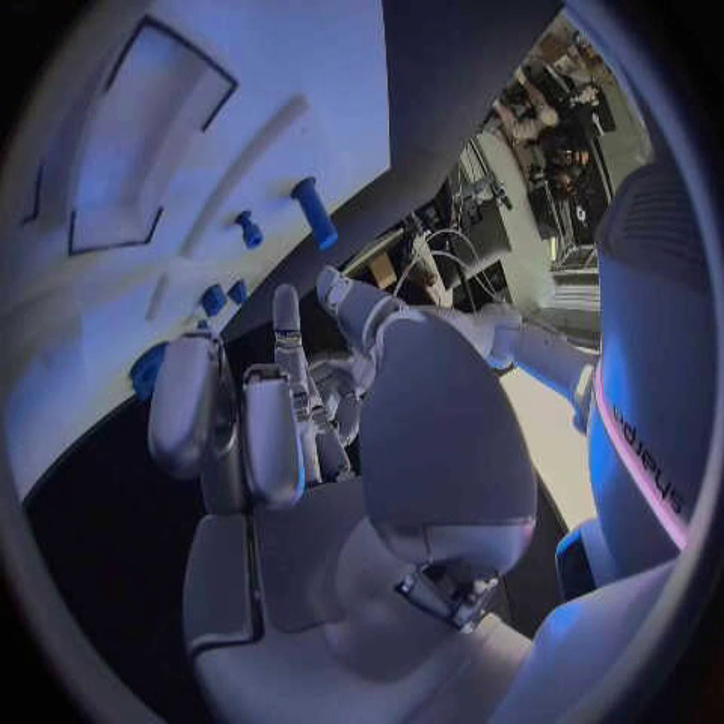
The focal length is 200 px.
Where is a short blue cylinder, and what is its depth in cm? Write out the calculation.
Location: (305, 192)
Edge pixels: (300, 182), (328, 246)
Size in the image = sqrt((328 - 300)^2 + (246 - 182)^2) = 70 px
Physical size ≈ 4.7 cm
Distance from the camera = focal length * physical size / size in the image = 200 * 4.7 / 70 = 13.4 cm
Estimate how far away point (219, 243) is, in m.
0.121
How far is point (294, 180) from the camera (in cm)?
12.2
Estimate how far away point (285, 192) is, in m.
0.127
